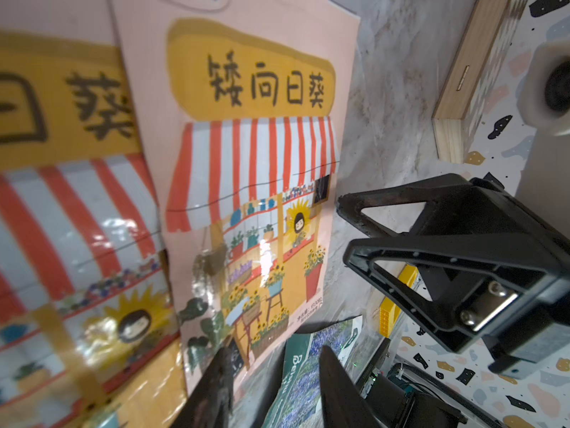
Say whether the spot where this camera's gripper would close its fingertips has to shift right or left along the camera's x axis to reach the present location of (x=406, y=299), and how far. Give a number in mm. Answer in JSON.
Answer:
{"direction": "right", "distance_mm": 66}

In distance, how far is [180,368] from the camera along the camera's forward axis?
0.305ft

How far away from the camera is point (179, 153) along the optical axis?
0.232ft

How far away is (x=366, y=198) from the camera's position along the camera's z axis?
0.493 feet

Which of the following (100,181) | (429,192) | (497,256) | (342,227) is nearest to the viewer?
(100,181)

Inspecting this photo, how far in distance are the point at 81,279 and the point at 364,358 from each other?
0.416 metres

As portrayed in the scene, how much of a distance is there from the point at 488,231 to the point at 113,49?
17.6 centimetres

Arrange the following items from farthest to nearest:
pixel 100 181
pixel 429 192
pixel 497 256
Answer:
pixel 429 192
pixel 497 256
pixel 100 181

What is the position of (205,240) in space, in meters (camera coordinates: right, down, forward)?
(-0.029, 0.009, 0.086)

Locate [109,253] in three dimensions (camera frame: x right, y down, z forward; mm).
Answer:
(-48, 10, 64)

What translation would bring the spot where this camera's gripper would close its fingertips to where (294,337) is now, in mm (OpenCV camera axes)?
(9, 27, 72)

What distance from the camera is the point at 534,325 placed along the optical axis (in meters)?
0.105

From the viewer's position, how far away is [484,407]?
60.4 centimetres

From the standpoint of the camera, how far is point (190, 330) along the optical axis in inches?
3.62

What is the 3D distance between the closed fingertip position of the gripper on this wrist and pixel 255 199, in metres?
0.060

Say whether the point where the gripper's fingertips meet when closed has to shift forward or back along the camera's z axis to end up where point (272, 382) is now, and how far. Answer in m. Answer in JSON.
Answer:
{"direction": "forward", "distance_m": 0.070}

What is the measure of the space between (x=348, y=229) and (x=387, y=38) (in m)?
0.114

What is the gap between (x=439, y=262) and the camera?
0.368 ft

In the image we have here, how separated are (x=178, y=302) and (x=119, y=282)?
23 mm

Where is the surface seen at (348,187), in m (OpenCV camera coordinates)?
(0.043, -0.016, 0.164)

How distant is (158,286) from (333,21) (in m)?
0.121

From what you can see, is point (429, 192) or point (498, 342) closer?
point (498, 342)

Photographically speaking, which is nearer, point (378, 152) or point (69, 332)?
point (69, 332)

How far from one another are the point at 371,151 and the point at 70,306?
0.574 ft

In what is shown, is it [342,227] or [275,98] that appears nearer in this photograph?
[275,98]

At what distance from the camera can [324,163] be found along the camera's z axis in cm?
13.2

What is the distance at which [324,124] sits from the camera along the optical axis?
121mm
